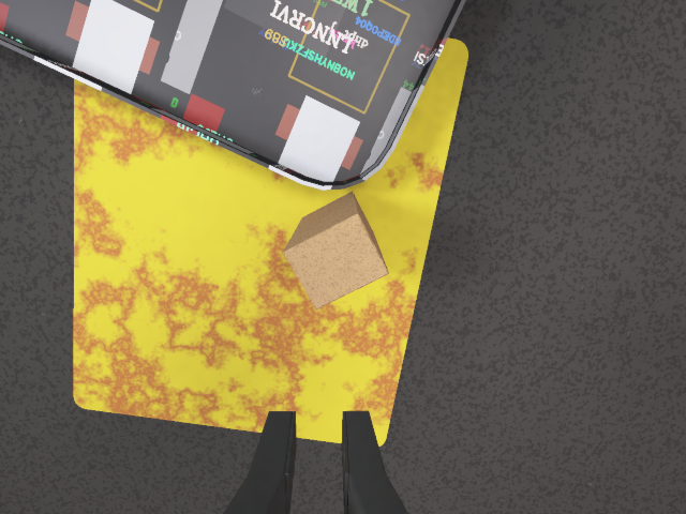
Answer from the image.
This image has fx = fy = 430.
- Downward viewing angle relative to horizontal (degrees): 75
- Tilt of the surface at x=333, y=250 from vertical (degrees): 90
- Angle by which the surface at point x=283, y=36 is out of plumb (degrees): 90
